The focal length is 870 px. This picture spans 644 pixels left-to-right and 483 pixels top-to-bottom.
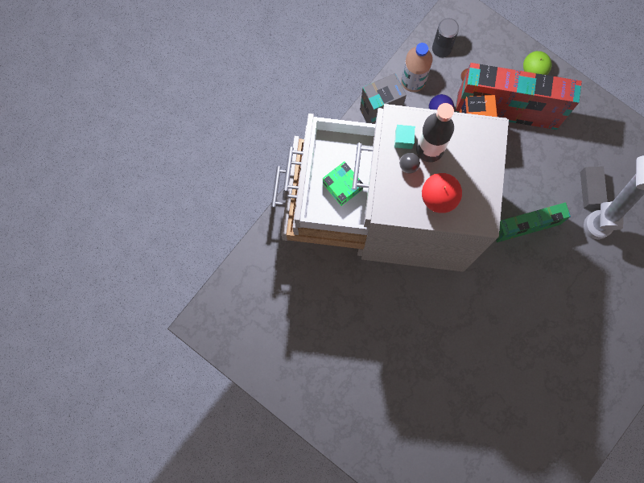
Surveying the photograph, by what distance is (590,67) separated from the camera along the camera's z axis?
329.0 centimetres

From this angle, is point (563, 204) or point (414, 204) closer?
point (414, 204)

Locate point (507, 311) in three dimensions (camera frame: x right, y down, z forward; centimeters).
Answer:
(46.9, 17.6, 219.2)

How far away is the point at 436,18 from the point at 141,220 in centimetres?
138.0

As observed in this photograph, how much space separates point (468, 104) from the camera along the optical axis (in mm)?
2108

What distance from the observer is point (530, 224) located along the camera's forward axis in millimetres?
2137

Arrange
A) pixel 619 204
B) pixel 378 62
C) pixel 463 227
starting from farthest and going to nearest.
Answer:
1. pixel 378 62
2. pixel 619 204
3. pixel 463 227

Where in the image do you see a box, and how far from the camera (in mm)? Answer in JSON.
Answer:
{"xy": [522, 94], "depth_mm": 2097}

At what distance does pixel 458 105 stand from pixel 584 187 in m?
0.389

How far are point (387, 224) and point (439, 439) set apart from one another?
0.641 meters

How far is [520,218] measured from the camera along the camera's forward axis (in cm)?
214.0

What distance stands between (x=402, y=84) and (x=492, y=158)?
55.8 cm

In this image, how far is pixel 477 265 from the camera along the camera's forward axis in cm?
221.5

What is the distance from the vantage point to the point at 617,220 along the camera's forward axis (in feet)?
6.836

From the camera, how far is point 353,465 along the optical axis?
211.7cm

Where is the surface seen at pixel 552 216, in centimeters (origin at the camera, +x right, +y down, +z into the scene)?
(57.0, -6.3, 214.1)

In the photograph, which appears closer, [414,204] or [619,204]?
[414,204]

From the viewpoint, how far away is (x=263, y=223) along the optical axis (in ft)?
7.334

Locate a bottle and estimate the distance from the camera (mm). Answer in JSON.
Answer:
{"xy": [435, 134], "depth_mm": 1664}
